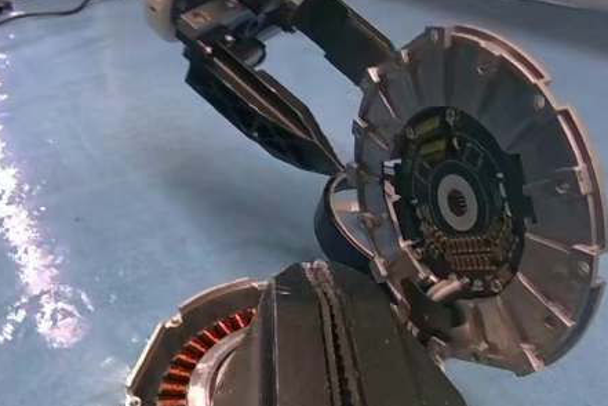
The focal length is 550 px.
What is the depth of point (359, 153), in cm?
16.3
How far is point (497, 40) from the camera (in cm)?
10.6
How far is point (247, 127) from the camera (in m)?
0.219
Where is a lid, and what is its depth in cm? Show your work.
Pixel: (476, 176)
Edges: (438, 27), (523, 373)
Span in pixels = √((523 - 438)² + (373 - 27)²) = 356 px
Real span ≈ 7.8 cm
Depth = focal length × real span / span in pixels = 550 × 7.8 / 356 = 12.1 cm
